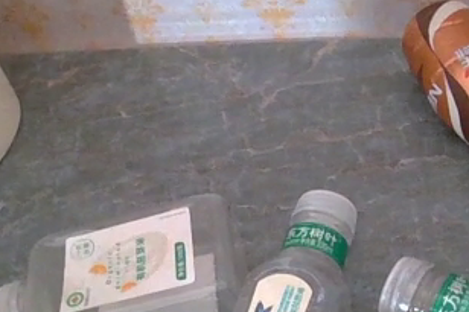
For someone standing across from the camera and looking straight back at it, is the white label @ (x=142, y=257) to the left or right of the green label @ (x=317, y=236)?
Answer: right
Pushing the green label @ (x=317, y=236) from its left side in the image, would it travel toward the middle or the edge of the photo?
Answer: the edge
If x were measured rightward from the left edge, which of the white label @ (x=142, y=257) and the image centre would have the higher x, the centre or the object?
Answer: the centre
